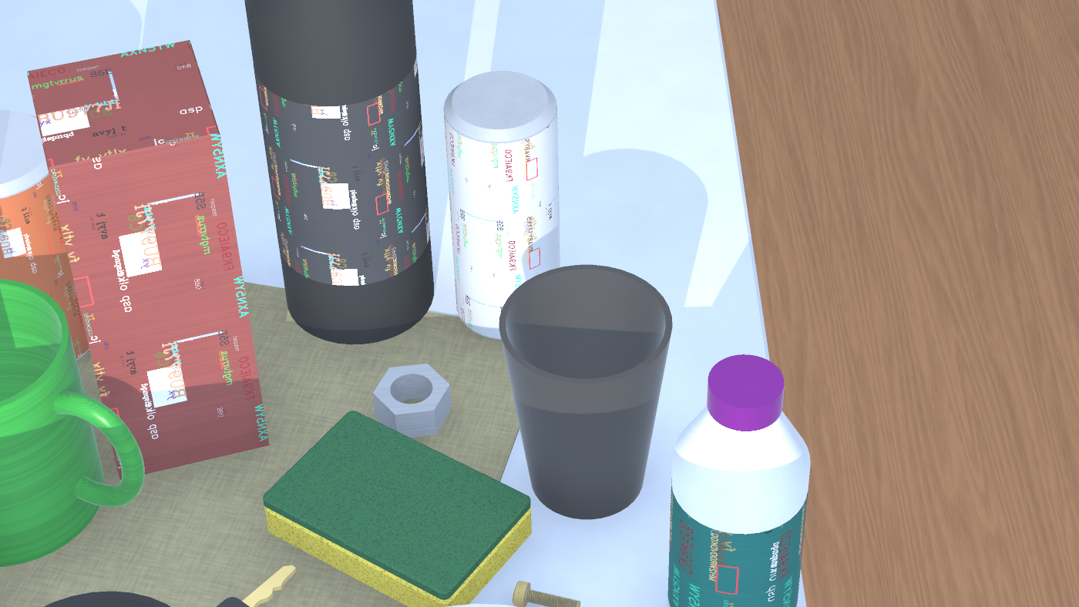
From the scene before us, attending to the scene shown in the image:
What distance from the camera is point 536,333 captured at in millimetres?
961

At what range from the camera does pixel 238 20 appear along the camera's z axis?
4.169 ft

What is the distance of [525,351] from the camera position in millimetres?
958

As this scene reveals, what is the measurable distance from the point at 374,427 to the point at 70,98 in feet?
0.68

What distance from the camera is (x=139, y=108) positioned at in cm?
89.5

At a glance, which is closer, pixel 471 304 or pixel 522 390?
pixel 522 390

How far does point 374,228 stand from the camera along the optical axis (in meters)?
1.01

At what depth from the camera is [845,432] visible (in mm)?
2109

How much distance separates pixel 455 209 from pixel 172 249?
157mm

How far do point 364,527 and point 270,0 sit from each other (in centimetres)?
23.7

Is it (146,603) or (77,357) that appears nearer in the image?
(146,603)

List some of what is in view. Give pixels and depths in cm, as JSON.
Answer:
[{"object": "bolt", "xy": [539, 597], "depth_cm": 93.1}, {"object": "sponge", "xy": [398, 514], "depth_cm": 94.4}]

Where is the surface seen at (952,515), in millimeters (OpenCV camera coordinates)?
(396, 203, 2026)

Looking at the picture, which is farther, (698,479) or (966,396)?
(966,396)

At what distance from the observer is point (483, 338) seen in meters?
1.06

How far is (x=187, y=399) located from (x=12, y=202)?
4.76 inches

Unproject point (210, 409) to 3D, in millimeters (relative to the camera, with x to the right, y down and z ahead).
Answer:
(-153, 49, 983)

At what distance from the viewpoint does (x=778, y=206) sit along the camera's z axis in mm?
2367
